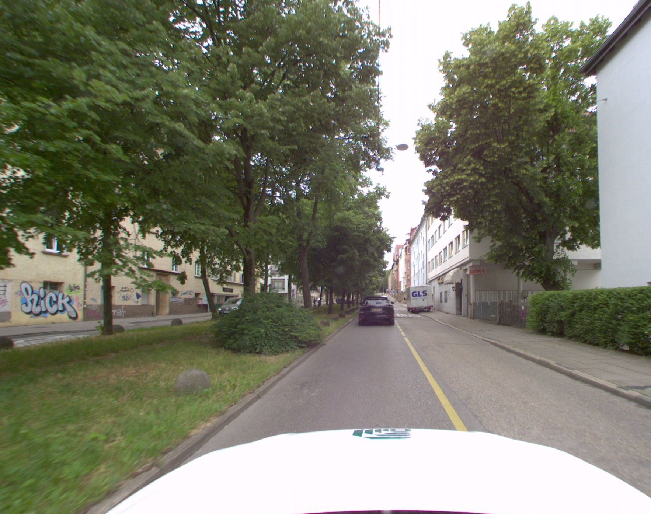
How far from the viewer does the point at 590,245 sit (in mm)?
18430

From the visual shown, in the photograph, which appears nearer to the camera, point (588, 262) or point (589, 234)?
point (589, 234)

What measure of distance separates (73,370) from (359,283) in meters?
31.1

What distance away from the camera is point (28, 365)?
23.4 ft

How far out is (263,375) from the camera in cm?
619

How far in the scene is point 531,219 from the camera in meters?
17.0

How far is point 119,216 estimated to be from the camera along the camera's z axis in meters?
11.1

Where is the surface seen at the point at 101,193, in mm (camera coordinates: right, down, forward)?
(-3429, -936, 6323)

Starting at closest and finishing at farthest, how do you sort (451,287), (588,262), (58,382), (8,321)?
(58,382), (8,321), (588,262), (451,287)

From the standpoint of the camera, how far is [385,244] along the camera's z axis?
28.0m

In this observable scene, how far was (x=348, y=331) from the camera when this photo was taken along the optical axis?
1638 cm

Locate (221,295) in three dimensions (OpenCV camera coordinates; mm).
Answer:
(-11712, 4633, 43911)

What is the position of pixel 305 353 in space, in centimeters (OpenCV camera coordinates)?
(-45, 244, 911)

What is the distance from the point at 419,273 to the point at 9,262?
5756cm

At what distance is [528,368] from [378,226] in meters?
23.0

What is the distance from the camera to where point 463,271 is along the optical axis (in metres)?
26.3

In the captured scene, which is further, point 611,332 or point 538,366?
point 611,332

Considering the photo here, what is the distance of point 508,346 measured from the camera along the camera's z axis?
10.00 m

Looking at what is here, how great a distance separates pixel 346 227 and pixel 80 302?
56.2ft

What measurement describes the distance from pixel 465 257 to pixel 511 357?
17961mm

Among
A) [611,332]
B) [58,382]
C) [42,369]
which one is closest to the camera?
[58,382]

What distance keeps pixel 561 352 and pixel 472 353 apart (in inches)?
89.1

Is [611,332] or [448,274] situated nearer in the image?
[611,332]
